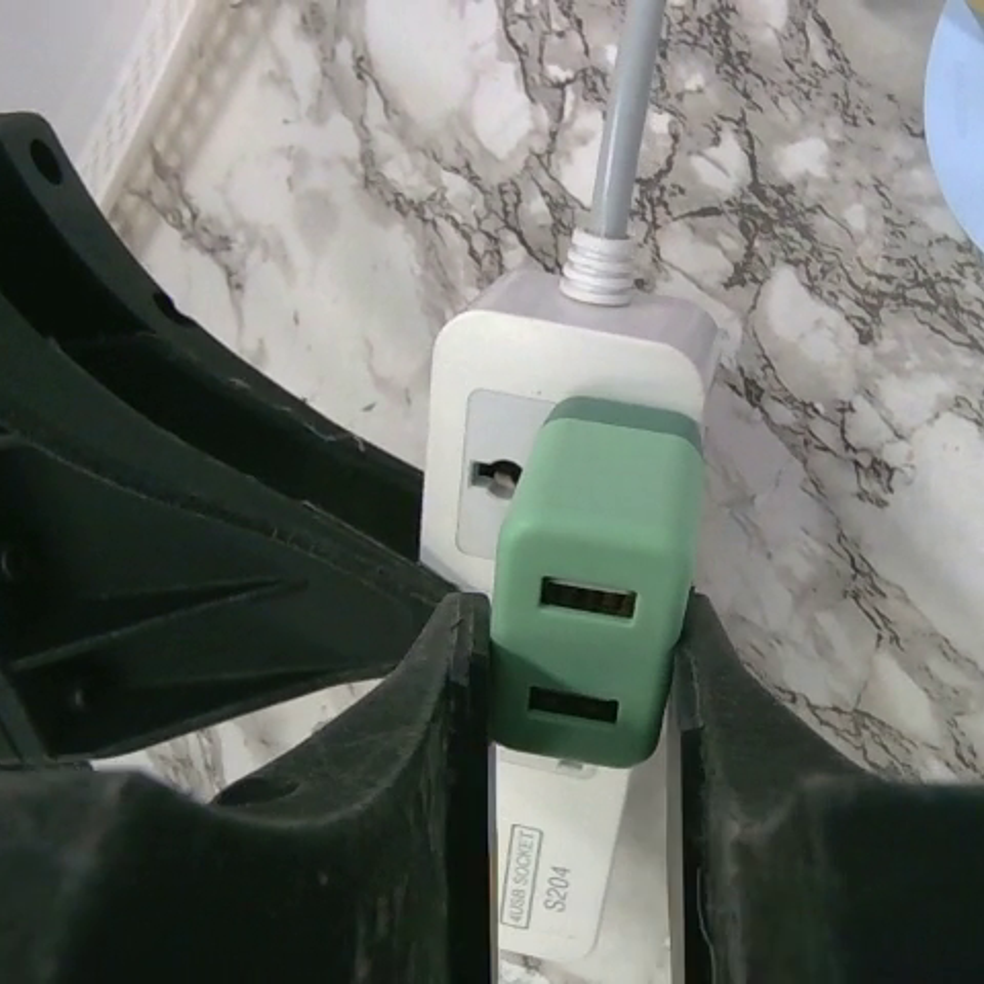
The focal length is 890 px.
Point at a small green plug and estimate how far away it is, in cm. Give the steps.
Position in the image: (599, 531)
Opposite edges: (498, 565), (688, 597)
Span in pixels = √((688 − 498)² + (597 − 565)²) = 193 px
True span ≈ 2.6 cm
Depth = focal length × true span ÷ span in pixels = 890 × 2.6 ÷ 193 = 12.0 cm
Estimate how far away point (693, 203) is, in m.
0.255
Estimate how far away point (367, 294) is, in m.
0.325
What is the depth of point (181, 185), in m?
0.389
